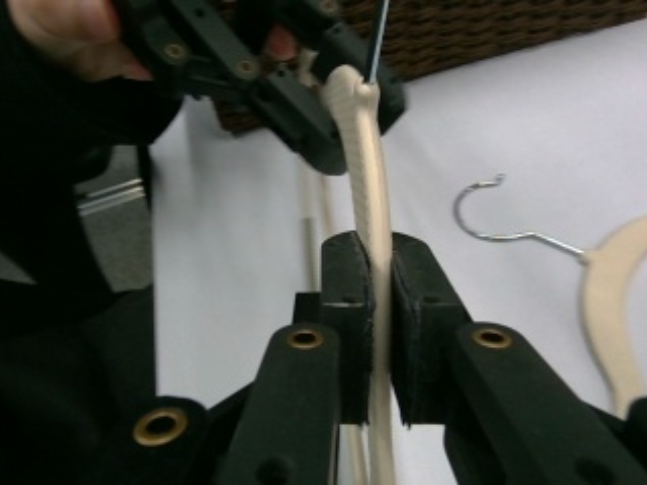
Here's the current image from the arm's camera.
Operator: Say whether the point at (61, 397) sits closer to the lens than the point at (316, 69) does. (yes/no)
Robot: No.
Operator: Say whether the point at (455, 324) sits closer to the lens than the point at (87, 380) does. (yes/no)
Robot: Yes.
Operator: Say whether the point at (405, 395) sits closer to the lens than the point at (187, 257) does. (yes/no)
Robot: Yes.
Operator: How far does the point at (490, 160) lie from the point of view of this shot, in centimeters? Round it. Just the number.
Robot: 29
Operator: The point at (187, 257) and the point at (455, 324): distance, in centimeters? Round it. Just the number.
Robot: 23
